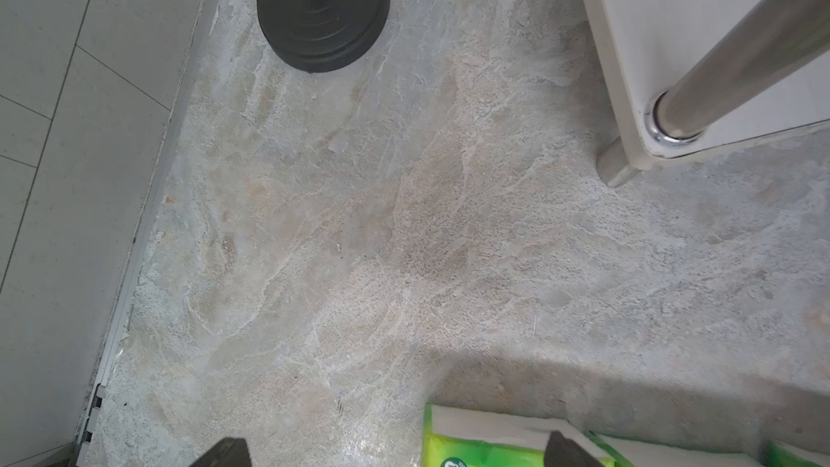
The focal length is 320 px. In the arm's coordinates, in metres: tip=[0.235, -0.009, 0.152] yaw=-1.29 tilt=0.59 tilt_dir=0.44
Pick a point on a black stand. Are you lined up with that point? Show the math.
Black stand: pixel (322, 7)
Where the gripper would land: (421, 360)
Offset right in the image ≈ -0.073 m
Offset up in the image ≈ 0.257 m
Image right, in the arm's axes = (cos(yaw), sin(yaw)) = (cos(-1.29), sin(-1.29)) = (0.277, -0.961)
Image up, in the arm's axes = (-sin(yaw), cos(yaw)) = (0.961, 0.277)
Move = offset right · image right + offset up · image up = -0.073 · (0.277, -0.961) + 0.257 · (0.961, 0.277) = (0.227, 0.141) m
Goal = tip + move = (0.235, -0.009) + (0.227, 0.141) = (0.462, 0.132) m
Distance to move = √(0.227² + 0.141²) = 0.267 m
Lined up (within 0.02 m)? 0.267 ≥ 0.02, so no
